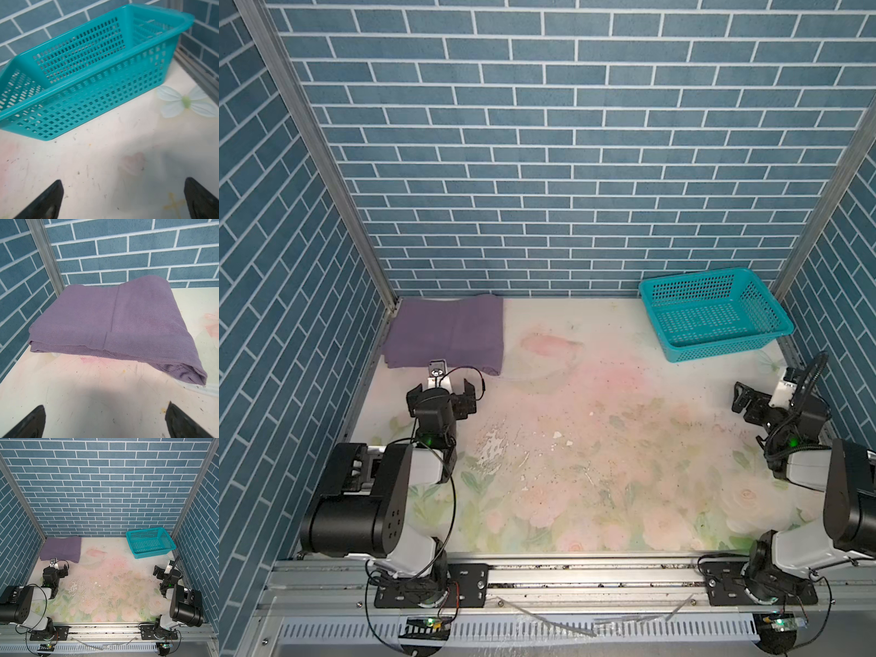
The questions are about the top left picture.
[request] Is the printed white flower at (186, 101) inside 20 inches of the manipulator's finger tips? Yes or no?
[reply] yes
